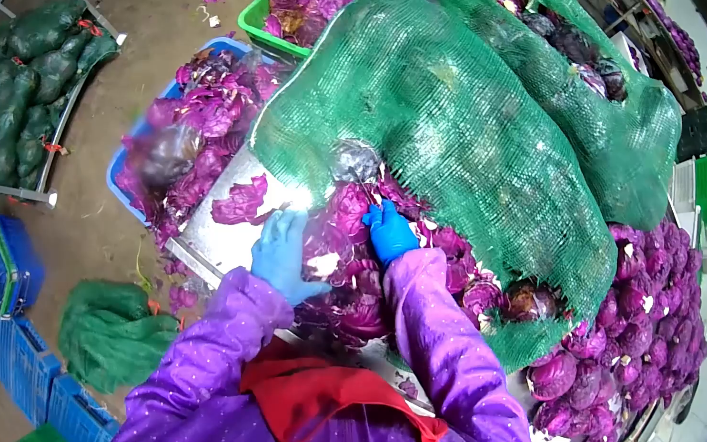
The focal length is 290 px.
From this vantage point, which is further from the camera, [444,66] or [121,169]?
[121,169]

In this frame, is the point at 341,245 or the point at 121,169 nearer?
the point at 341,245

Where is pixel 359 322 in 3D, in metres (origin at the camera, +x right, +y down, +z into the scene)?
(0.013, 0.179, 0.501)

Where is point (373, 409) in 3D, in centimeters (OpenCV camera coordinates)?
(2.7, 19.9, 26.4)

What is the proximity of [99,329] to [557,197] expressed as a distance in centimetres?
152.3

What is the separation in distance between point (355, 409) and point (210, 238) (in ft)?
1.30

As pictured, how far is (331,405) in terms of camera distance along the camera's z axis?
0.22 m

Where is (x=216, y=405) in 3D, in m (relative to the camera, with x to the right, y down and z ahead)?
(-0.135, 0.192, 0.234)

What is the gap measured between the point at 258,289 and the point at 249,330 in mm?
52

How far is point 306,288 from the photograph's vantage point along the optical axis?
1.274ft

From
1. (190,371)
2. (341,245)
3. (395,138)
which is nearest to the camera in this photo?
(190,371)

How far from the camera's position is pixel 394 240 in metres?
0.44

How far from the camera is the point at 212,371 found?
0.921ft

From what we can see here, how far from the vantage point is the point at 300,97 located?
454 millimetres

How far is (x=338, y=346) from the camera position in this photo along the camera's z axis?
0.48 meters

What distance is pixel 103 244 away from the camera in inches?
42.06

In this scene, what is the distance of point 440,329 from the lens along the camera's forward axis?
33.9cm

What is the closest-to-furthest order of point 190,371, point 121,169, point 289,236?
1. point 190,371
2. point 289,236
3. point 121,169

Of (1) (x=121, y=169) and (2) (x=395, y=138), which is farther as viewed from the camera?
(1) (x=121, y=169)

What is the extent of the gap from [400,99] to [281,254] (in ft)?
1.04

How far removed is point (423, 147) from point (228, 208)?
1.151 ft

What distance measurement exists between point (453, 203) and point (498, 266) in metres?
0.18

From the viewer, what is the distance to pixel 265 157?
0.49 meters
